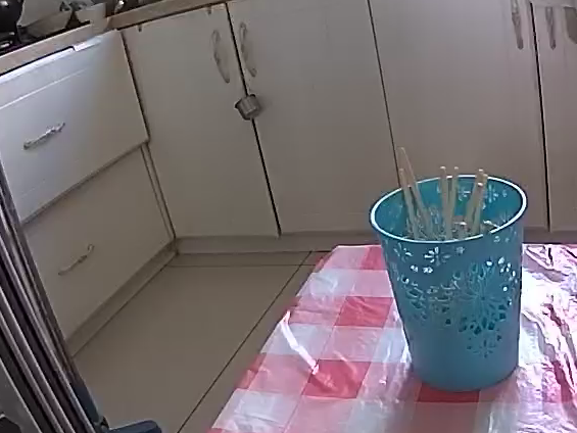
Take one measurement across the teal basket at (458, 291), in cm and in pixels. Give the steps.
Physical span ≈ 10.4 cm
Opposite edges: (394, 294), (521, 279)
Apparent span = √((521 - 394)² + (294 - 279)²) = 128 px
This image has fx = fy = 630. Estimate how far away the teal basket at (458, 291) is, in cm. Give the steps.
Depth = focal length × physical span / apparent span = 630 × 10.4 / 128 = 51.2 cm
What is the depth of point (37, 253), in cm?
133.8
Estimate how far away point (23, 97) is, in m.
1.23
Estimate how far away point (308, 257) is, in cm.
175.9
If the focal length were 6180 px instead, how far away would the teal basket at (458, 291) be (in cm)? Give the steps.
Depth = focal length × physical span / apparent span = 6180 × 10.4 / 128 = 502.1 cm
